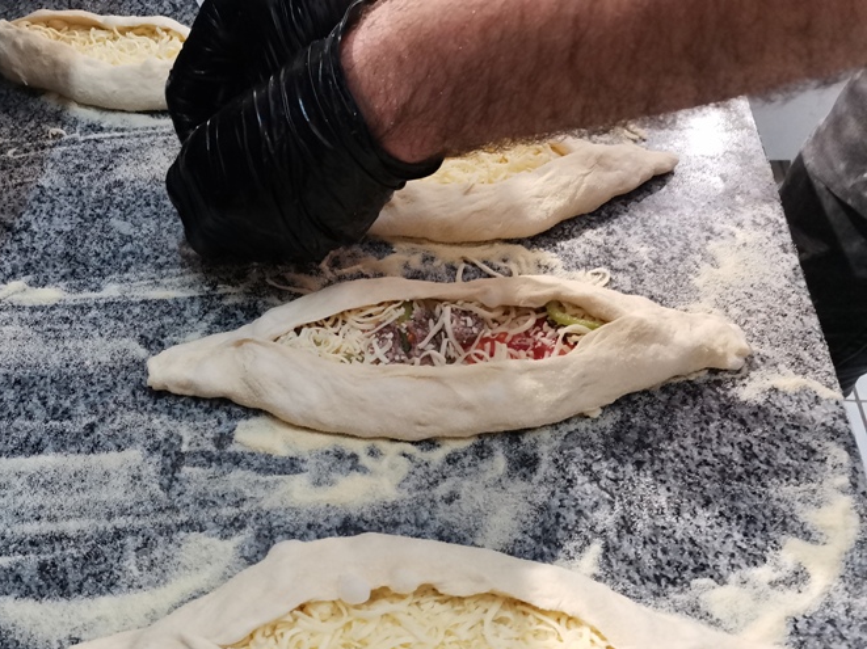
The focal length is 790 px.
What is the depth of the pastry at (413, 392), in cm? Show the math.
Edge pixels: (148, 359), (744, 359)
Physical size ≈ 30.5 cm
Size in pixels = 744 - 148 = 596 px
Depth = focal length · physical size / size in pixels = 790 · 30.5 / 596 = 40.4 cm
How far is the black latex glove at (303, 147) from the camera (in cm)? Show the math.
Edge pixels: (171, 165), (440, 165)
Physical size ≈ 14.6 cm
Size in pixels = 440 - 171 = 269 px
Depth = focal length · physical size / size in pixels = 790 · 14.6 / 269 = 42.9 cm
